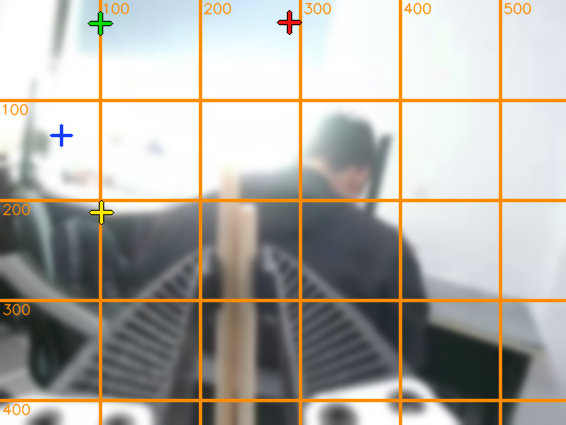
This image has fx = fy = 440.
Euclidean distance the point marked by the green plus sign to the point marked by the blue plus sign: 0.71 meters
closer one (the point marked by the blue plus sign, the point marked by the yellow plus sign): The point marked by the yellow plus sign
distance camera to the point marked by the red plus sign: 2.13 meters
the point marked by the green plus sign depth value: 2.61 meters
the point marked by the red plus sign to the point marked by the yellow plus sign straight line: 1.24 meters
